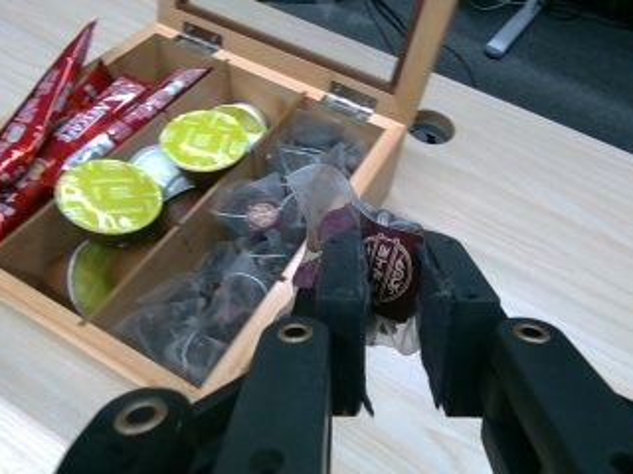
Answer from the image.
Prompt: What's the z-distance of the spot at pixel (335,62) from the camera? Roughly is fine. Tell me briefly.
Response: It's about 32 centimeters away.

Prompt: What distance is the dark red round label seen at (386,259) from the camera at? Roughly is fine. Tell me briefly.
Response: It's roughly 10 centimeters from the lens.

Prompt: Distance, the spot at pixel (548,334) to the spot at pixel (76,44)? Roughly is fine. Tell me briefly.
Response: 35 centimeters or so.

